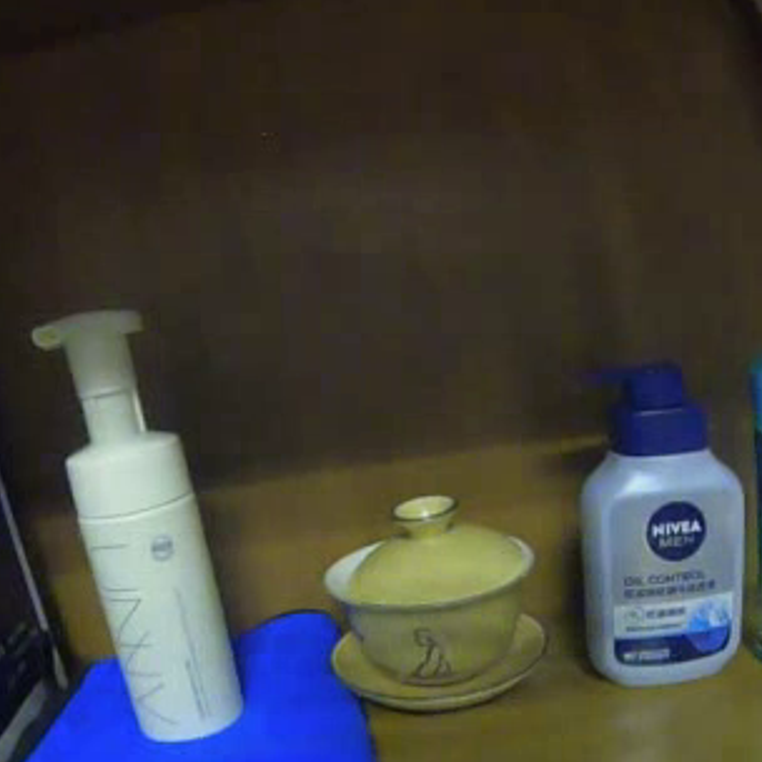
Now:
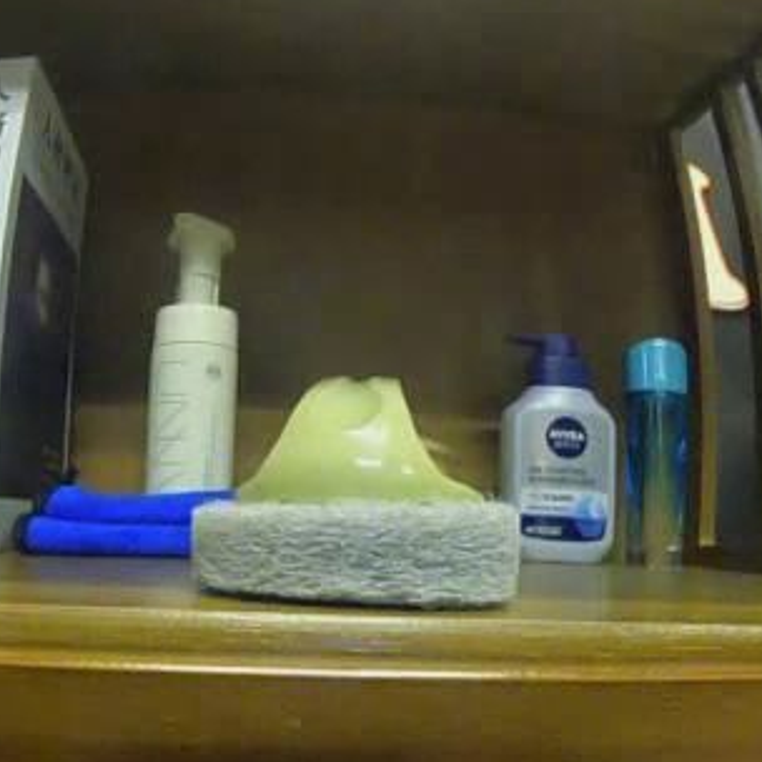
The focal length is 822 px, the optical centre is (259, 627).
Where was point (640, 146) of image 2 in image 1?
out of view
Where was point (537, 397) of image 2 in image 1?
[630, 476]
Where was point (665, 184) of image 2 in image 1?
[760, 51]
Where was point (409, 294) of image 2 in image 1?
[427, 290]
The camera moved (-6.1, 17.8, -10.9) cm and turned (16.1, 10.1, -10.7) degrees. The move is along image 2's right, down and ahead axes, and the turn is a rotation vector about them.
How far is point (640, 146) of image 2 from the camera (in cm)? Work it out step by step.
In image 1: out of view, so can't triangulate
Depth ≈ 45.8 cm
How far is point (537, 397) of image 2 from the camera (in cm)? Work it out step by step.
In image 1: (630, 476)
Lens distortion: too large to triangulate
Depth ≈ 39.8 cm
